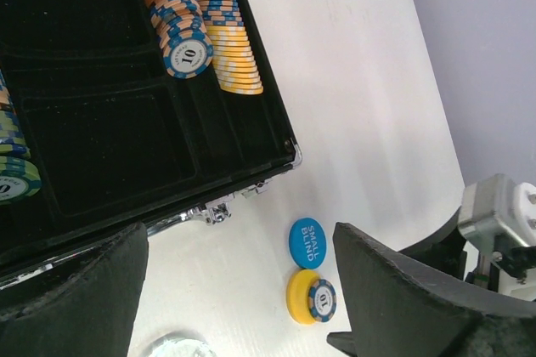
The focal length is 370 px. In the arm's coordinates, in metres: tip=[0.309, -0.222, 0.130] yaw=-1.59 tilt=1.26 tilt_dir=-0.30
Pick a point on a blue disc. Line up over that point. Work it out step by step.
Blue disc: at (307, 243)
Where the gripper would land: (121, 253)
Error right in the picture ≈ 0.179 m
Error up in the picture ≈ 0.018 m
Picture right, in the arm's axes = (cos(yaw), sin(yaw)) = (cos(-1.59), sin(-1.59)) = (-0.019, -1.000)
Picture up, in the arm's axes = (-sin(yaw), cos(yaw)) = (1.000, -0.019)
Move = error right × picture right + error up × picture up = 0.179 × (-0.019, -1.000) + 0.018 × (1.000, -0.019) = (0.015, -0.179) m
Target = tip + move = (0.309, -0.222) + (0.015, -0.179) = (0.324, -0.401) m
Distance to move = √(0.015² + (-0.179)²) = 0.180 m
Lined up already (within 0.02 m)? 0.180 ≥ 0.02, so no
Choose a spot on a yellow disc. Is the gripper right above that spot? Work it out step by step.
Yellow disc: at (304, 279)
Where the gripper would land: (121, 253)
Error right in the picture ≈ 0.174 m
Error up in the picture ≈ -0.015 m
Picture right, in the arm's axes = (cos(yaw), sin(yaw)) = (cos(-1.59), sin(-1.59)) = (-0.019, -1.000)
Picture up, in the arm's axes = (-sin(yaw), cos(yaw)) = (1.000, -0.019)
Move = error right × picture right + error up × picture up = 0.174 × (-0.019, -1.000) + (-0.015) × (1.000, -0.019) = (-0.018, -0.174) m
Target = tip + move = (0.309, -0.222) + (-0.018, -0.174) = (0.291, -0.396) m
Distance to move = √((-0.018)² + (-0.174)²) = 0.175 m
Lined up (within 0.02 m)? 0.175 ≥ 0.02, so no
